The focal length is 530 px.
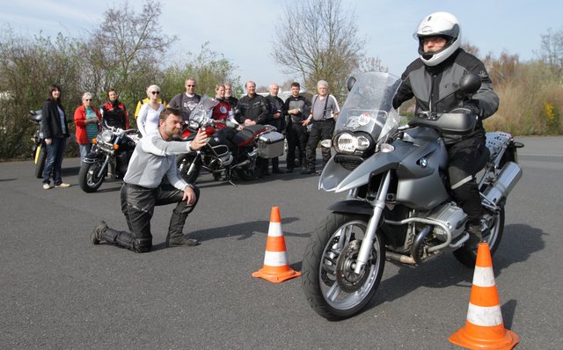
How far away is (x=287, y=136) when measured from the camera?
1248 cm

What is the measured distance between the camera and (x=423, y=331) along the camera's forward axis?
3.48 metres

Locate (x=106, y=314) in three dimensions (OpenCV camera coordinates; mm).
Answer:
(-1242, 986, 3781)

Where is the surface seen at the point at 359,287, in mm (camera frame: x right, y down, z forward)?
(549, 791, 3771)

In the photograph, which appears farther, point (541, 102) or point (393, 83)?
point (541, 102)

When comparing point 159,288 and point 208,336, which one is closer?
point 208,336

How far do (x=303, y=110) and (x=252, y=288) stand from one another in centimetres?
840

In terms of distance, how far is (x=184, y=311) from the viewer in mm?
3834

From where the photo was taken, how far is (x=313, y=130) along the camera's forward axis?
1159 centimetres

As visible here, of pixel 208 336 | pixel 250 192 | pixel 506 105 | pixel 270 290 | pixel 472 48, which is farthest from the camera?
pixel 472 48

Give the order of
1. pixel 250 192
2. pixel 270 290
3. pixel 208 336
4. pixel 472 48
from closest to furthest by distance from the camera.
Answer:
pixel 208 336 → pixel 270 290 → pixel 250 192 → pixel 472 48

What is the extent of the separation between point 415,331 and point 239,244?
265 centimetres

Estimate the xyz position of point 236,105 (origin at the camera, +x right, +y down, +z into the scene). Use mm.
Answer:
(-1016, -1549, 11992)

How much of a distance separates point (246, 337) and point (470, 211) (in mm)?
1964

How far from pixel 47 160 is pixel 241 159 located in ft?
11.9

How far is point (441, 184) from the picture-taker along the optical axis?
3920mm

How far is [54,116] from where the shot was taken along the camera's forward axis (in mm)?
9609

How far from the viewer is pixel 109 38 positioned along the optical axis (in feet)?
68.5

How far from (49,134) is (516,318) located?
8.41 m

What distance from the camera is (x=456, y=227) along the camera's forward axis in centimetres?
389

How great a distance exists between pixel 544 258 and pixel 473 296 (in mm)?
2262

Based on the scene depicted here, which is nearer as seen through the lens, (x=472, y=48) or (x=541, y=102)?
(x=541, y=102)

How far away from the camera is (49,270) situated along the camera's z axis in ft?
15.9
